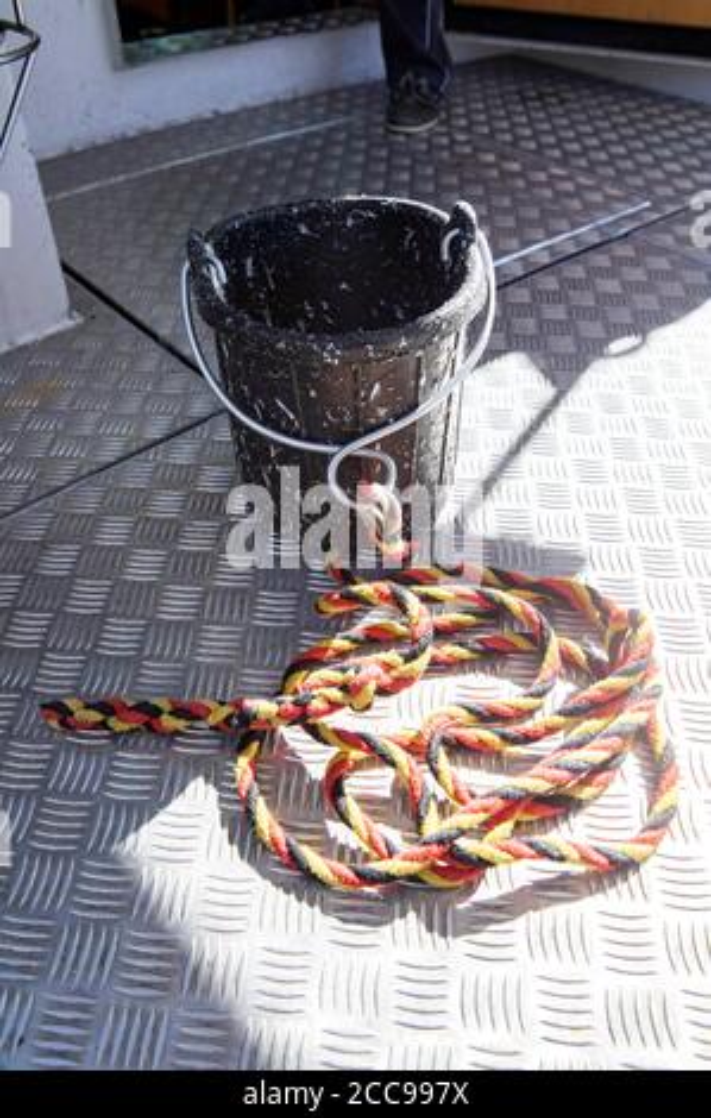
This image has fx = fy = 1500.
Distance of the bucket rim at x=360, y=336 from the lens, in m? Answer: 1.47 m
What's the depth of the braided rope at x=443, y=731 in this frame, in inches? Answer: 58 in
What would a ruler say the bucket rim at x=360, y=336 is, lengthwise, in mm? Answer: 281 mm
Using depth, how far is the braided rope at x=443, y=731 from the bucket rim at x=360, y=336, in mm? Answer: 394 mm
